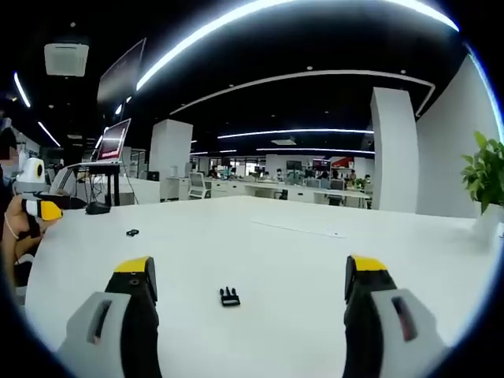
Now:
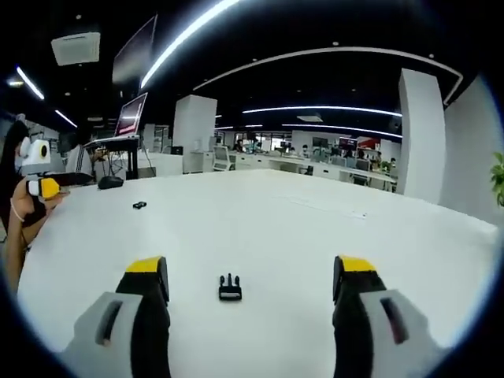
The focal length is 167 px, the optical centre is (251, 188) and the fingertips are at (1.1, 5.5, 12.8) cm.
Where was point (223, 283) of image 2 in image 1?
[223, 294]
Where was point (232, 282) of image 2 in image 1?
[230, 292]
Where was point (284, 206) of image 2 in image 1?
[264, 231]
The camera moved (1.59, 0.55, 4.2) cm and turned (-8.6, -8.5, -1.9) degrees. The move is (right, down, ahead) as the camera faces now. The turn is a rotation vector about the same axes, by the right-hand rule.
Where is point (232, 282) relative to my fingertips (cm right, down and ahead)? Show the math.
Match in image 1: (230, 292)
Lens distortion: too large to triangulate
Depth ≈ 14.1 cm
Right of the camera ≈ -1.8 cm
Down from the camera ≈ 9.0 cm
From the fingertips = (right, down, depth) - fingertips = (-1.8, 9.0, 14.1) - (1.1, 5.5, 12.8) = (-2.9, 3.5, 1.3) cm
Between the fingers? no
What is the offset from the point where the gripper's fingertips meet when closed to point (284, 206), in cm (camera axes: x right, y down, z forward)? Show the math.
Match in image 1: (264, 231)
Lens distortion: small
With the camera's turn undone = (264, 231) rotated by (8.6, 8.5, 1.9) degrees = (288, 206)
Disparity in x = 288 - 284 = 4 px, too small to triangulate
Depth ≈ 37.0 cm
Right of the camera ≈ 7.6 cm
Down from the camera ≈ 4.1 cm
From the fingertips = (right, down, depth) - fingertips = (7.6, 4.1, 37.0) - (1.1, 5.5, 12.8) = (6.5, -1.4, 24.2) cm
Between the fingers? no
